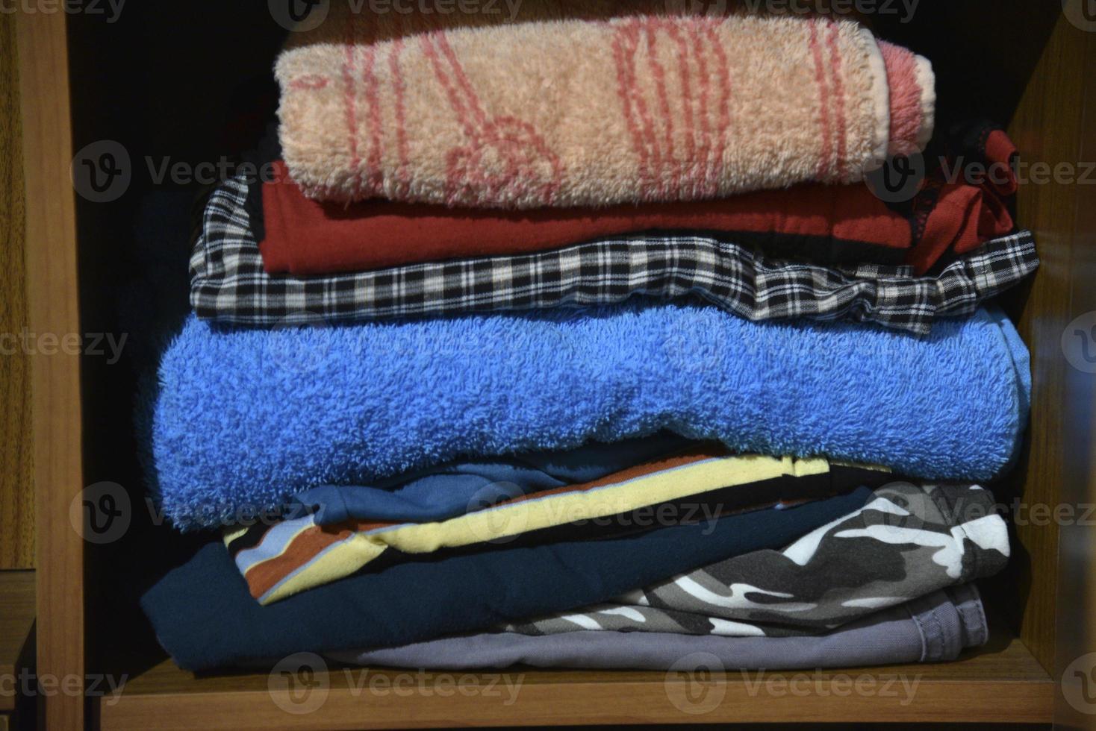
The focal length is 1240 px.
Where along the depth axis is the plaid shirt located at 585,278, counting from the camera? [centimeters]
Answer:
About 52.3cm
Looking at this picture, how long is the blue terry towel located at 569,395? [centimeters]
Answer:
About 37.3cm
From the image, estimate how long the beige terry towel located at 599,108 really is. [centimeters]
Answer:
About 26.5cm
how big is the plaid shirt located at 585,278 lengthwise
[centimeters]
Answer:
About 35.1cm
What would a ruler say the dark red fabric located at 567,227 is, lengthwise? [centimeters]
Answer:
About 31.4cm
